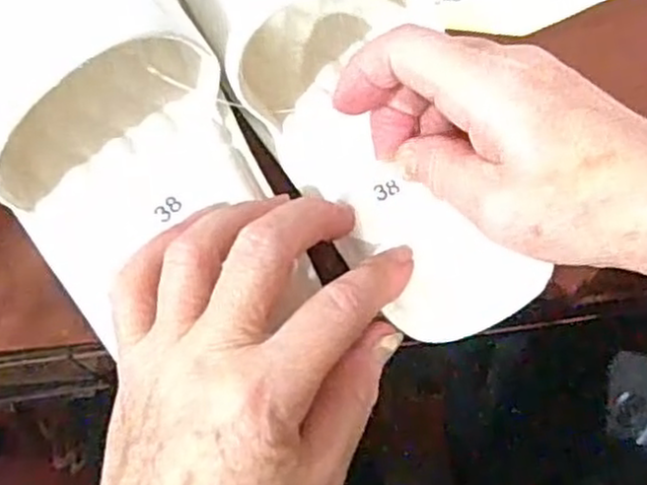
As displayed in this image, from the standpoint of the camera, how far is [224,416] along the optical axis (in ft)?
0.741

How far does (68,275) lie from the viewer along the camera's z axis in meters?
0.287

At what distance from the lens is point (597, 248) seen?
0.217 metres

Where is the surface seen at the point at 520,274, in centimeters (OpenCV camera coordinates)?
(7.6, 1.1, 27.8)

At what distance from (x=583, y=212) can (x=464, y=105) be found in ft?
0.161

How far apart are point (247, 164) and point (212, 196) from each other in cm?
1.9

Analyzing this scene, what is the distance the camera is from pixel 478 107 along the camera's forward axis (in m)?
0.222

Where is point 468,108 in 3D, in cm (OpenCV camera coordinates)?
(4.6, -4.3, 22.4)

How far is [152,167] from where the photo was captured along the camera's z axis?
287 mm

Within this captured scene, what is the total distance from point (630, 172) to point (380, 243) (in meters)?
0.100

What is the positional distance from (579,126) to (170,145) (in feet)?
0.513

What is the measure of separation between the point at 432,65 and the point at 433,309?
3.70 inches

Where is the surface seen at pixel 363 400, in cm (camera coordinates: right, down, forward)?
(1.5, 5.2, 25.9)

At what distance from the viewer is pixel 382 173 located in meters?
0.286

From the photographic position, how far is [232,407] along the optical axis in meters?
0.225

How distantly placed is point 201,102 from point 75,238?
69mm

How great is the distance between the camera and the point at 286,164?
0.297 metres

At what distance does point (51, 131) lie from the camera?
29.2 cm
